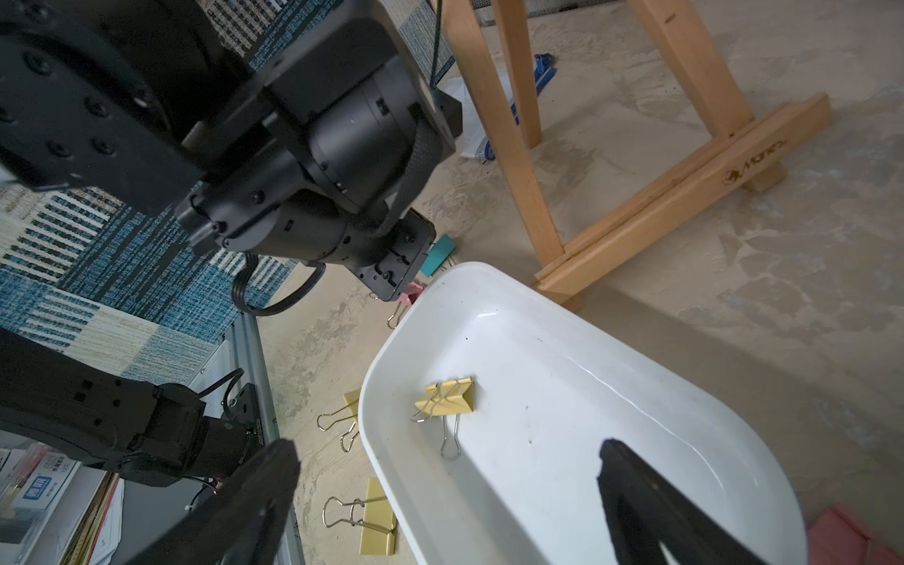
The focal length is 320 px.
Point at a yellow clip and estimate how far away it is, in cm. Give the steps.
Location: (450, 401)
Edge pixels: (415, 402), (473, 394)
Size in pixels = sqrt((473 - 415)^2 + (402 - 394)^2) = 59 px
Physical size ≈ 5.3 cm
Distance from the camera = focal length * physical size / size in pixels = 320 * 5.3 / 59 = 28.7 cm
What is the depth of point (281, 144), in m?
0.137
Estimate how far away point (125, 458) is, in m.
0.306
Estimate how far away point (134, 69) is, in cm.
10.3
